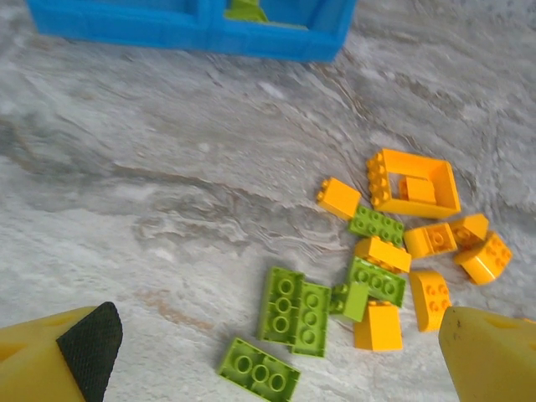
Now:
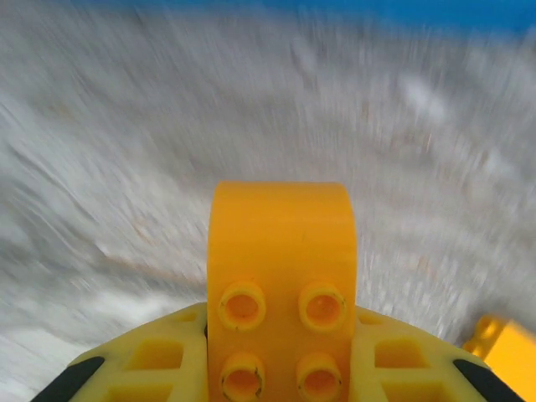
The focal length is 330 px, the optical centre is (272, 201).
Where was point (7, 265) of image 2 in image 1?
[59, 175]
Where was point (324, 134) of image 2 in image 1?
[228, 105]
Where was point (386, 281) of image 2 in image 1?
[272, 170]
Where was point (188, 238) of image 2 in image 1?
[166, 155]
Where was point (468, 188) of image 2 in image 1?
[301, 127]
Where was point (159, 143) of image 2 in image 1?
[144, 111]
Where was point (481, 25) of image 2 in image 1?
[286, 56]
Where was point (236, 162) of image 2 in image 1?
[186, 119]
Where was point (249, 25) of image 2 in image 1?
[184, 60]
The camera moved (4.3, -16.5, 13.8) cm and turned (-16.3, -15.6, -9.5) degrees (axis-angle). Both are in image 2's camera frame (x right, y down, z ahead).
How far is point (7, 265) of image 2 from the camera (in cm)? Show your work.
In image 1: (59, 175)
Lens distortion: small
Corrected for the turn = (59, 175) rotated by (16.3, 15.6, 9.5) degrees = (173, 58)
Disparity in y = 58 - 265 = -207 px
Pixels from centre = 58 - 201 = -143 px
Depth = (focal length * move down - pixels from centre * move ahead) / disparity = (330 * (-16.5) - (-143) * 13.8) / (-207) = (-5445 - (-1973.4)) / (-207) = -3471.6 / (-207) = 16.8 cm
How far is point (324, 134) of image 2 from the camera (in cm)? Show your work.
In image 1: (228, 105)
Lens distortion: small
Corrected for the turn = (228, 105) rotated by (16.3, 15.6, 9.5) degrees = (347, -10)
Disparity in y = -10 - 134 = -144 px
Pixels from centre = -10 - 201 = -211 px
Depth = (focal length * move down - pixels from centre * move ahead) / disparity = (330 * (-16.5) - (-211) * 13.8) / (-144) = (-5445 - (-2911.8)) / (-144) = -2533.2 / (-144) = 17.6 cm
